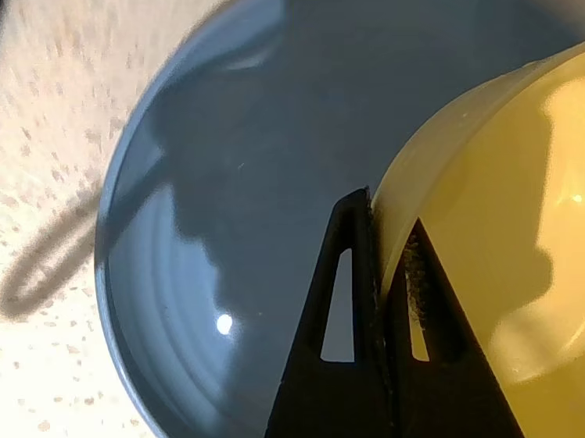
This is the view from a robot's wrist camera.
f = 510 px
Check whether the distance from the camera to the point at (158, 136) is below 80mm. no
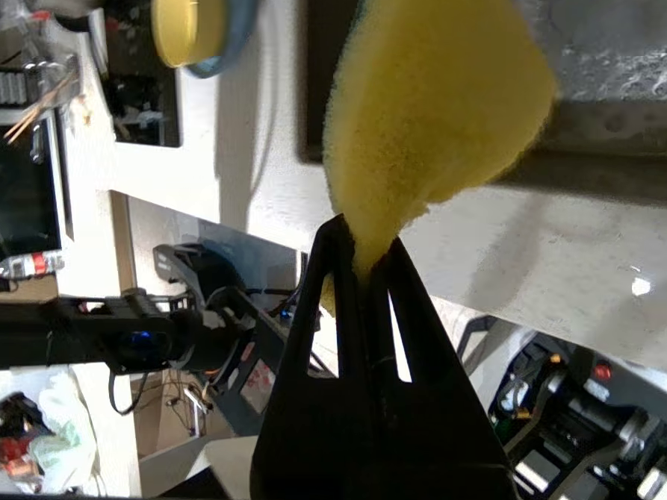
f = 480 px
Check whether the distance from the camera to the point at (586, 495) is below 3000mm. yes
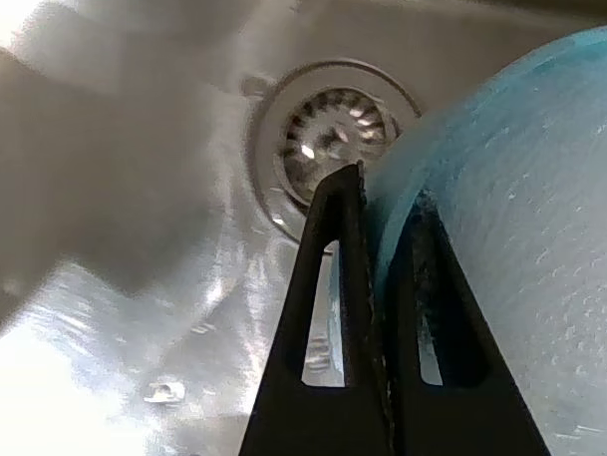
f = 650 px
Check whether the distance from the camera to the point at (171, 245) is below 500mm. yes
